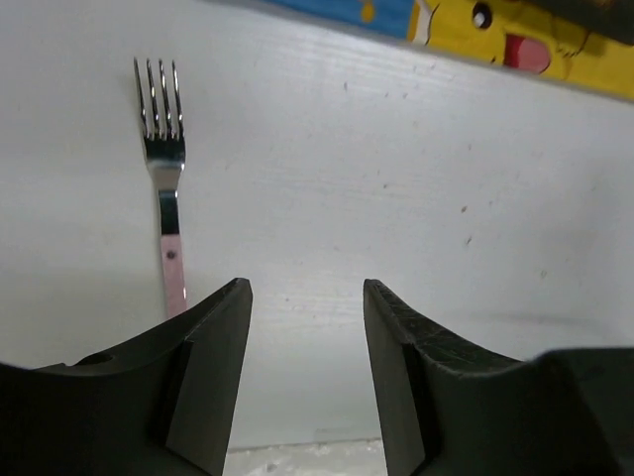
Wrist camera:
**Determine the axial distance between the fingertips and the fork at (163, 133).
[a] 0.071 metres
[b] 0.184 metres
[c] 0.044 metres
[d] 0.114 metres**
d

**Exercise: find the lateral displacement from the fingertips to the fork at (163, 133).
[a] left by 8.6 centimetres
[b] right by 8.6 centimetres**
a

